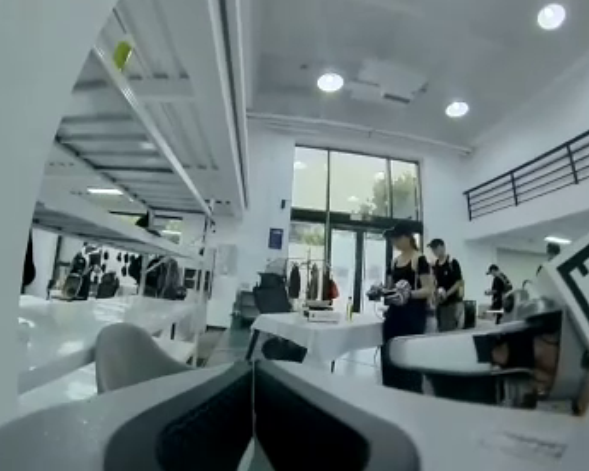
1. Work out how far point (134, 52) is from the camera's viewpoint. Roughly is fine. Reply in plain English.
The z-distance from the camera to point (134, 52) is 5 ft.
2. Okay, point (373, 69) versus point (373, 268): which one's closer to the camera? Reply in plain English.
Looking at point (373, 69) and point (373, 268), the camera sits closer to point (373, 69).
3. Please estimate how far point (373, 268) lies from point (134, 52). Roughly is fine. Reply in plain English.
A straight line from point (373, 268) to point (134, 52) would be 18 ft long.
4. Please tell me whether point (229, 355) or point (157, 154) is farther from the camera. Reply in plain English.
Out of point (229, 355) and point (157, 154), the one further from the camera is point (229, 355).
5. What distance separates point (429, 72) from the camera? Roughly is fine. Reply in plain English.
Point (429, 72) has a depth from the camera of 15 ft.
